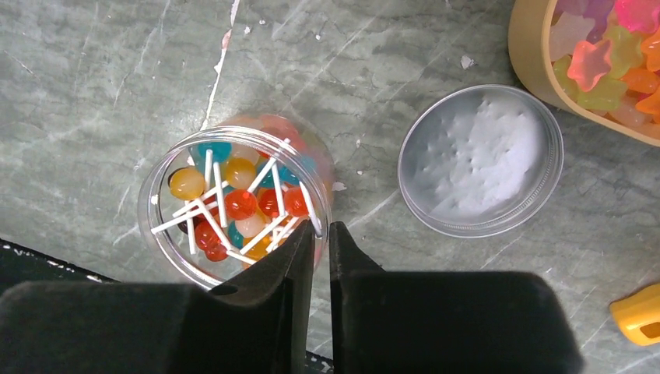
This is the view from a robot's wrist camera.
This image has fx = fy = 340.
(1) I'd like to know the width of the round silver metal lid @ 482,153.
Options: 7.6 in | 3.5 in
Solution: 3.5 in
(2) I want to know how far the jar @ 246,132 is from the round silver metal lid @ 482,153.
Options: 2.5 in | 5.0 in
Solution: 5.0 in
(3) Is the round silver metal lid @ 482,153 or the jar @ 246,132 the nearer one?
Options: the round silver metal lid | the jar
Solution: the jar
